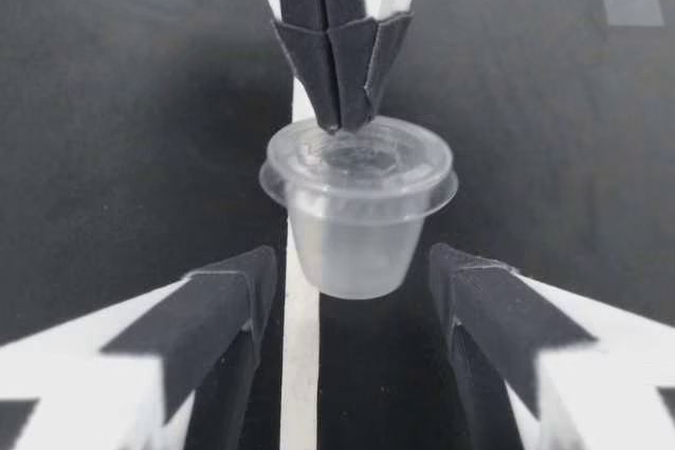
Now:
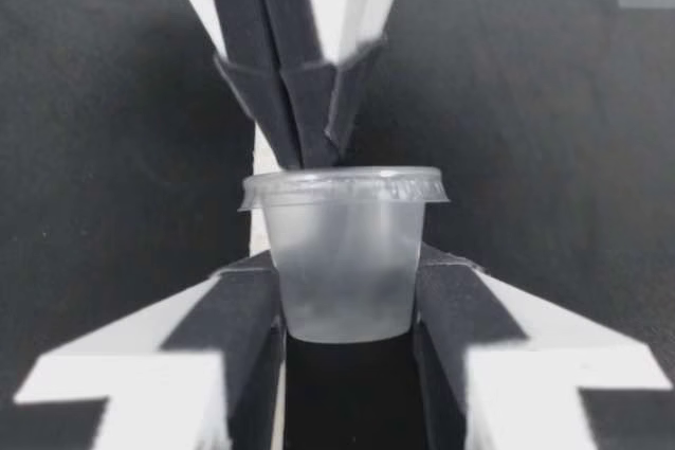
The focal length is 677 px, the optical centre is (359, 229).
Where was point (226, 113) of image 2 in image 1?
[267, 108]
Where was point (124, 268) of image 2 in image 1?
[175, 237]
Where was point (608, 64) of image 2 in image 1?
[601, 71]
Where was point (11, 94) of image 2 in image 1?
[78, 90]
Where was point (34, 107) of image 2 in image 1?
[98, 101]
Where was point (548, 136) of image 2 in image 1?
[549, 131]
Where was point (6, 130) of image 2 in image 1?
[74, 120]
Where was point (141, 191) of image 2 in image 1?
[191, 172]
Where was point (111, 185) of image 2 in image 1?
[165, 167]
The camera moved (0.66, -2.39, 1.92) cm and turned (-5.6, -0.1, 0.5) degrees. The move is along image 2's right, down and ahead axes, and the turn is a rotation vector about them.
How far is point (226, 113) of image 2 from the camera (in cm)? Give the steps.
Match in image 1: (267, 108)
Lens distortion: small
Without the rotation = (267, 108) rotated by (5.6, 0.1, -0.5) degrees = (265, 39)
Parallax in y = 39 - 113 = -74 px
Pixels from centre = 39 - 229 = -190 px
Depth = (focal length × move down - pixels from centre × move ahead) / parallax = (677 × (-2.39) - (-190) × 1.92) / (-74) = (-1618.03 - (-364.8)) / (-74) = -1253.23 / (-74) = 16.9 cm
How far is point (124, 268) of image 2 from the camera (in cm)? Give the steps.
Match in image 1: (175, 237)
Lens distortion: small
Without the rotation = (175, 237) rotated by (5.6, 0.1, -0.5) degrees = (175, 172)
Parallax in y = 172 - 268 = -96 px
Pixels from centre = 172 - 229 = -57 px
Depth = (focal length × move down - pixels from centre × move ahead) / parallax = (677 × (-2.39) - (-57) × 1.92) / (-96) = (-1618.03 - (-109.44)) / (-96) = -1508.59 / (-96) = 15.7 cm
